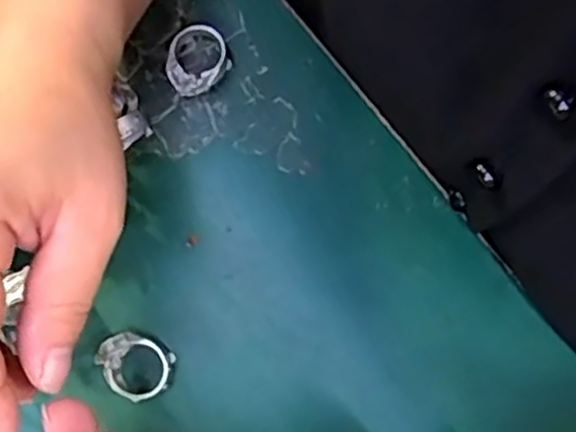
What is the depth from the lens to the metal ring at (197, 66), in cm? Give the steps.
Edge pixels: (197, 23), (197, 95)
Real size across the view ≈ 3.1 cm
Size in pixels = 95 - 23 = 72 px
Focal length ≈ 740 px
Depth = focal length × real size / size in pixels = 740 × 3.1 / 72 = 31.9 cm
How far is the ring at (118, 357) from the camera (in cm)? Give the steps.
Edge pixels: (98, 347), (169, 385)
Real size across the view ≈ 3.3 cm
Size in pixels = √((169 - 98)² + (385 - 347)²) = 81 px
Depth = focal length × real size / size in pixels = 740 × 3.3 / 81 = 30.1 cm
